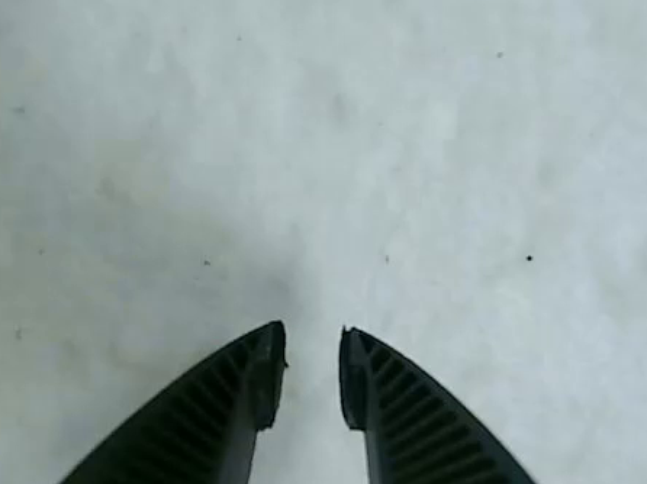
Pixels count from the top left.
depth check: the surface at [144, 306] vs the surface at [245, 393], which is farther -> the surface at [144, 306]
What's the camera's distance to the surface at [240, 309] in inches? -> 6.0 in
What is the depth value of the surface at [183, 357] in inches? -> 6.0 in
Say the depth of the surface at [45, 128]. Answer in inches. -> 5.8 in
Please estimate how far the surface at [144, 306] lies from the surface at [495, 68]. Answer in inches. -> 3.9 in
